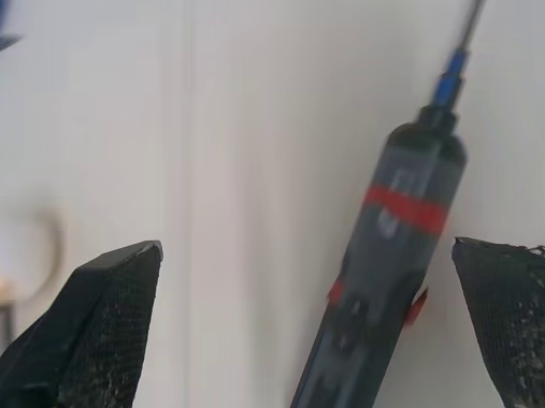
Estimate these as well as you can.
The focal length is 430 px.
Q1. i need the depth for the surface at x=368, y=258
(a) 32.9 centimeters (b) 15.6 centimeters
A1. (b)

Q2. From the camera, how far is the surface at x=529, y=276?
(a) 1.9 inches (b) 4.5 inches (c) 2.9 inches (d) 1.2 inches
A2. (c)

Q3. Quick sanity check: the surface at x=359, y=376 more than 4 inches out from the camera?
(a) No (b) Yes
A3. (b)

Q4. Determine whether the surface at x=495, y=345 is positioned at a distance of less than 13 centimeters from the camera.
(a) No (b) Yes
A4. (b)

